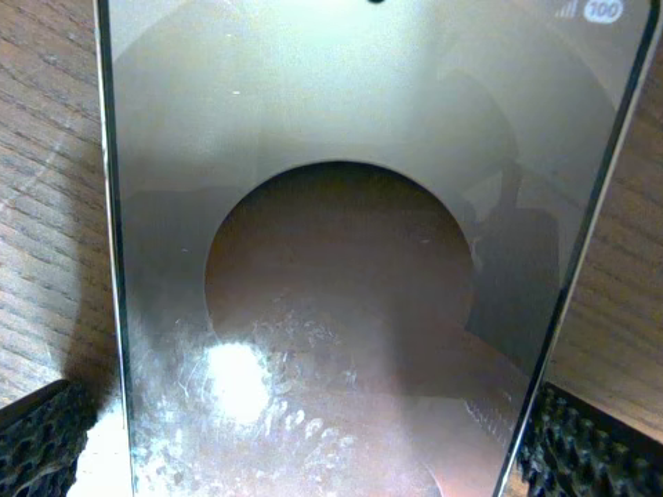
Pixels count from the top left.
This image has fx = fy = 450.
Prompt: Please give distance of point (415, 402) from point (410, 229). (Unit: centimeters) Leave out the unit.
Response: 3.9

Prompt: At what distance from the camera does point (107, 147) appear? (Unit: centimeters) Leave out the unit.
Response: 7.4

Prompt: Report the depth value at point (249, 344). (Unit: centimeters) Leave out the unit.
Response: 9.1

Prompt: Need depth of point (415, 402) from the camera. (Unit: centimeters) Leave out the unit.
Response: 9.8

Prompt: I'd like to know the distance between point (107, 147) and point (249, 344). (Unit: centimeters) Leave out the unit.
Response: 4.6

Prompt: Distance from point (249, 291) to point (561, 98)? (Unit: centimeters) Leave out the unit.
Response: 6.5

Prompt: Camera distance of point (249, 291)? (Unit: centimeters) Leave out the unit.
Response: 8.7

